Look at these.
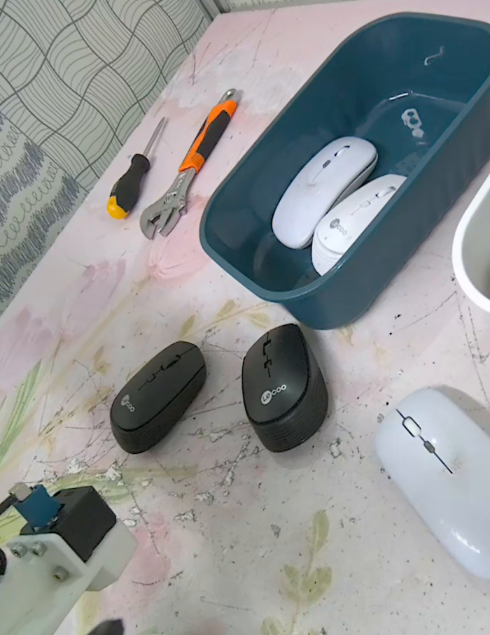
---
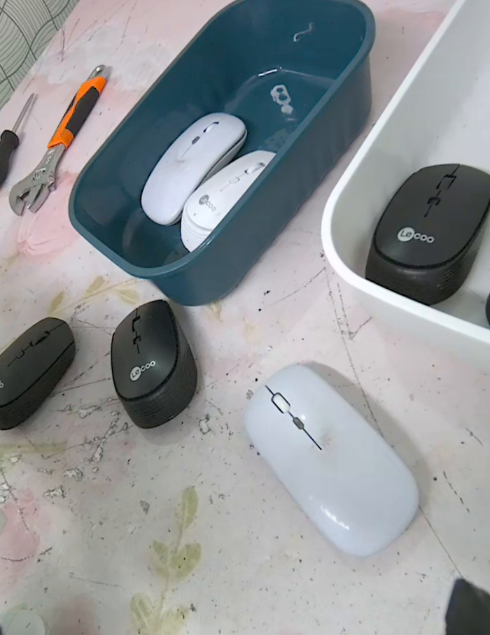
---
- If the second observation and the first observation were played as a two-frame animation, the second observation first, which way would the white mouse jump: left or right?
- right
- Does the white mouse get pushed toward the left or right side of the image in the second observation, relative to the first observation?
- left
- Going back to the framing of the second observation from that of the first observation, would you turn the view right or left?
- right
